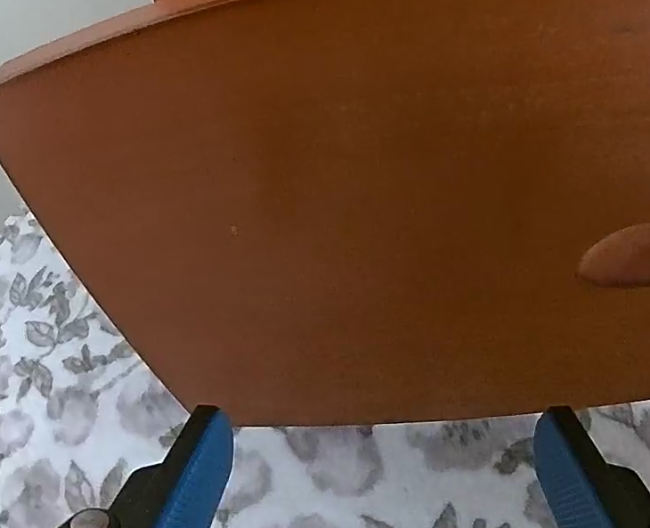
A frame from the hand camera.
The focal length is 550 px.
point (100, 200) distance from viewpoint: 4.9 inches.
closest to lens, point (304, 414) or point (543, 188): Point (543, 188).
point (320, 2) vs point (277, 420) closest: Point (320, 2).
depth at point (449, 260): 4.9 inches.
